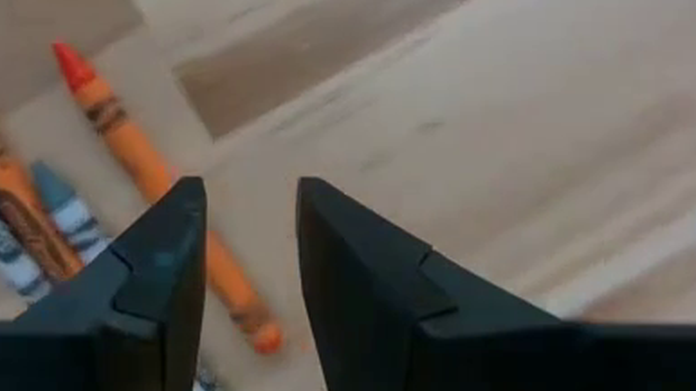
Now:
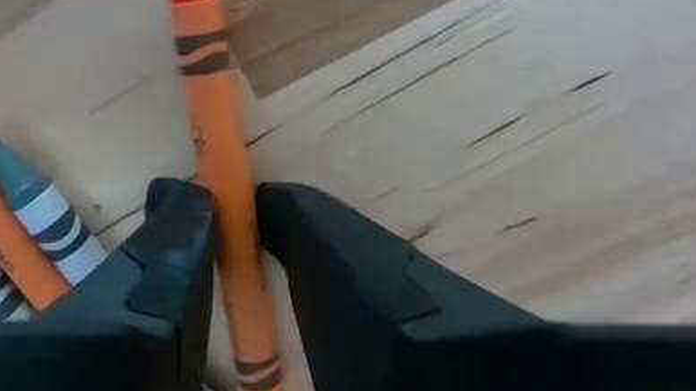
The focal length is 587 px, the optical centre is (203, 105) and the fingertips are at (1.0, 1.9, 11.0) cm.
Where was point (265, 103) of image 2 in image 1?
[217, 145]
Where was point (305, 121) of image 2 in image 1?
[245, 156]
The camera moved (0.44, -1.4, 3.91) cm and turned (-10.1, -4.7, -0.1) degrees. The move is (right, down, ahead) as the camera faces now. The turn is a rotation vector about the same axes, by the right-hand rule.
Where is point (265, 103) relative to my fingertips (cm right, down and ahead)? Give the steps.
Match in image 1: (217, 145)
Lens distortion: small
With the camera's turn undone = (217, 145) rotated by (10.1, 4.7, 0.1) degrees = (266, 41)
Disparity in y = 41 − 103 = -62 px
Pixels from centre = 41 − 105 = -64 px
Depth = (focal length × move down − pixels from centre × move ahead) ÷ disparity = (587 × (-1.4) − (-64) × 3.91) ÷ (-62) = (-821.8 − (-250.24)) ÷ (-62) = -571.56 ÷ (-62) = 9.2 cm
Right of the camera = (x − centre x) × depth ÷ focal length = (265 − 203) × 9.2 ÷ 587 = 1.0 cm
Down from the camera = (y − centre y) × depth ÷ focal length = (103 − 105) × 9.2 ÷ 587 = 0.0 cm
Offset = (right, down, depth) − fingertips = (1.0, 0.0, 9.2) − (1.0, 1.9, 11.0) = (0.0, -1.9, -1.8) cm
Between the fingers? no
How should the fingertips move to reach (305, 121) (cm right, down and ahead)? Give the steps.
Match in image 1: (245, 156)
Lens distortion: small
With the camera's turn undone = (245, 156) rotated by (10.1, 4.7, 0.1) degrees = (294, 52)
Disparity in y = 52 − 121 = -69 px
Pixels from centre = 52 − 105 = -53 px
Depth = (focal length × move down − pixels from centre × move ahead) ÷ disparity = (587 × (-1.4) − (-53) × 3.91) ÷ (-69) = (-821.8 − (-207.23)) ÷ (-69) = -614.57 ÷ (-69) = 8.9 cm
Right of the camera = (x − centre x) × depth ÷ focal length = (305 − 203) × 8.9 ÷ 587 = 1.5 cm
Down from the camera = (y − centre y) × depth ÷ focal length = (121 − 105) × 8.9 ÷ 587 = 0.2 cm
Offset = (right, down, depth) − fingertips = (1.5, 0.2, 8.9) − (1.0, 1.9, 11.0) = (0.5, -1.7, -2.1) cm
Between the fingers? no
